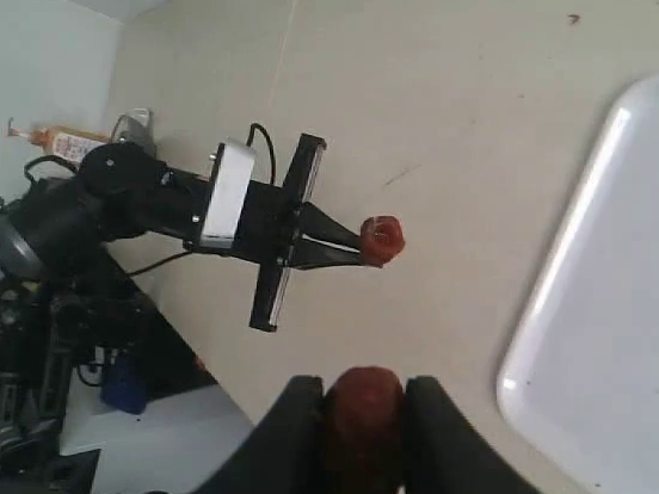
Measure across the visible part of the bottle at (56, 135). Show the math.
Actual size ≈ 7.5 cm
Edges: (53, 154), (59, 125)
Size in pixels = √((59 - 53)² + (154 - 125)²) = 30 px
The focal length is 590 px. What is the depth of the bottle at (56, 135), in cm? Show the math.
Depth = focal length × actual size / size in pixels = 590 × 7.5 / 30 = 147.5 cm
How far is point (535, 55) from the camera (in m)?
0.49
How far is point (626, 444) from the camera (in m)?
0.37
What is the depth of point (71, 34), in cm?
192.5
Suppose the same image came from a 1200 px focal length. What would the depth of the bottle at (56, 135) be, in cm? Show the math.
Depth = focal length × actual size / size in pixels = 1200 × 7.5 / 30 = 300.0 cm
